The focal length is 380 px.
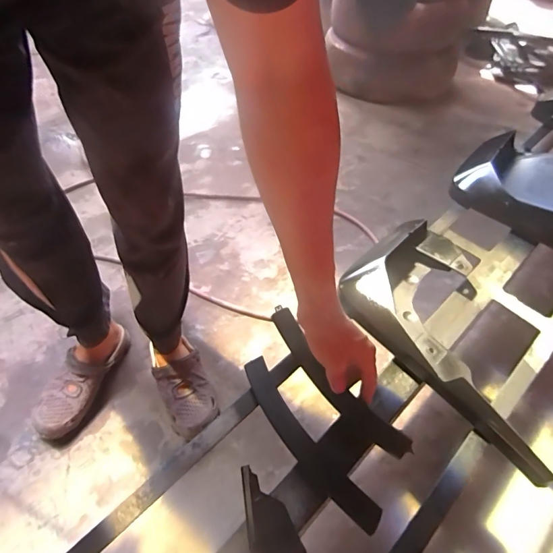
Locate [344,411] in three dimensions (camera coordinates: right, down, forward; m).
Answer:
(0.087, 0.173, 0.486)

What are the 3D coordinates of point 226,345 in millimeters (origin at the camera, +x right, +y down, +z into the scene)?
(-122, 171, 939)

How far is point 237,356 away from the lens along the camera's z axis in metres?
0.92

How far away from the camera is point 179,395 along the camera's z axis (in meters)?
0.81

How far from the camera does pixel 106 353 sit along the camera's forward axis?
843 mm

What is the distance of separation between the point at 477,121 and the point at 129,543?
70.97 inches

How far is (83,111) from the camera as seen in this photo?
0.48 metres

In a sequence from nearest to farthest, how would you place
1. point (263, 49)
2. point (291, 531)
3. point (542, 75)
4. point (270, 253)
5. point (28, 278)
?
point (263, 49)
point (291, 531)
point (28, 278)
point (270, 253)
point (542, 75)

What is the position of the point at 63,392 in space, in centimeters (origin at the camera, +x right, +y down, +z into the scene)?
(-44.6, 24.4, 79.7)

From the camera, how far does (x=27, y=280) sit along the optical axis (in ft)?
2.14

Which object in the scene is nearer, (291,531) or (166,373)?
(291,531)

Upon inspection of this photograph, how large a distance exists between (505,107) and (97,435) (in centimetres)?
199.4

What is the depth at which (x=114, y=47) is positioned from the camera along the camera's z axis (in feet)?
1.38

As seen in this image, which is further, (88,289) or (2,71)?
(88,289)

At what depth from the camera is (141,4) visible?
16.04 inches

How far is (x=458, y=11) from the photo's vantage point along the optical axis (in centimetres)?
161.9

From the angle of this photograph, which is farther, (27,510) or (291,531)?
(27,510)

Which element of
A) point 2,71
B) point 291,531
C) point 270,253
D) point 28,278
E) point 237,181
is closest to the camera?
point 291,531

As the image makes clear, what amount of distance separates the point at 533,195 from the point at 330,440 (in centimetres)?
59.5

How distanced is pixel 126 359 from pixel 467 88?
1.92 metres

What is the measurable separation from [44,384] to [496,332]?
103.2cm

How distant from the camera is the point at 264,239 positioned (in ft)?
3.84

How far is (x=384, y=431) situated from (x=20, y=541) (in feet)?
2.24
